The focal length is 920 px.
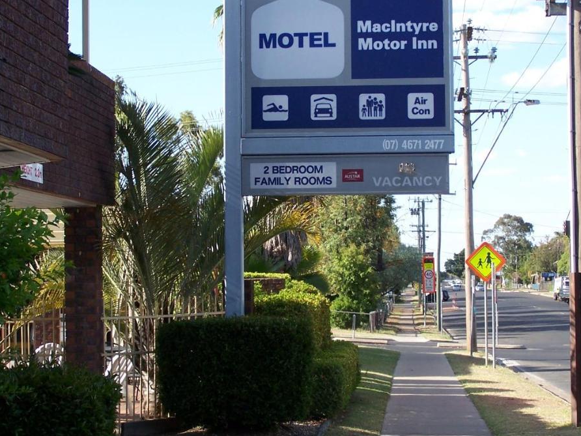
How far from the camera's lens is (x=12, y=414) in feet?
18.8

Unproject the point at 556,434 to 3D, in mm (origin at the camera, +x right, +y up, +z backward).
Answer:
(3291, -2673, -11454)

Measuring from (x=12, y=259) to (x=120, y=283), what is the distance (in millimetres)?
8284

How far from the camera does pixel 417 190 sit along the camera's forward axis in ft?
37.6

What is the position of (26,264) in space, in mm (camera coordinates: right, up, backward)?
(-1382, -241, -4883)

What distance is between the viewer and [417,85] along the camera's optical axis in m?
11.6

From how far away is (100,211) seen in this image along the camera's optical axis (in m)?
11.3

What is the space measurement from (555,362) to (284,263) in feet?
30.5

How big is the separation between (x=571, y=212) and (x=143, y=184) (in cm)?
552

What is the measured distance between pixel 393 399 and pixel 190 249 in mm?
5678

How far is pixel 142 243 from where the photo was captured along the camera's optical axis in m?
11.9

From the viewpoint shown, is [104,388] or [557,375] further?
[557,375]

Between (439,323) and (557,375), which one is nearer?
(557,375)

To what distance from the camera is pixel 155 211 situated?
1171 centimetres

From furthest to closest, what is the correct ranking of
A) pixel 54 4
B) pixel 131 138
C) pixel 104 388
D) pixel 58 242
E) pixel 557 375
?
pixel 557 375 → pixel 58 242 → pixel 131 138 → pixel 54 4 → pixel 104 388

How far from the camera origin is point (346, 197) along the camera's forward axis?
141 feet

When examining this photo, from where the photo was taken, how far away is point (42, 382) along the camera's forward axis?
5883 millimetres

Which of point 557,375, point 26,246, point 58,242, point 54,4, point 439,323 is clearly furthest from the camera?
point 439,323

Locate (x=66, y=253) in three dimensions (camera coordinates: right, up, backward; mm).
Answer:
(-2640, -421, -10997)

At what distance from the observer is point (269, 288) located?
2014cm

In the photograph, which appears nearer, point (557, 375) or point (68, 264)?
point (68, 264)

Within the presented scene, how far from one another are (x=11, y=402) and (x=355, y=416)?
26.5 ft

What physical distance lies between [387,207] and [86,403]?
40538 mm
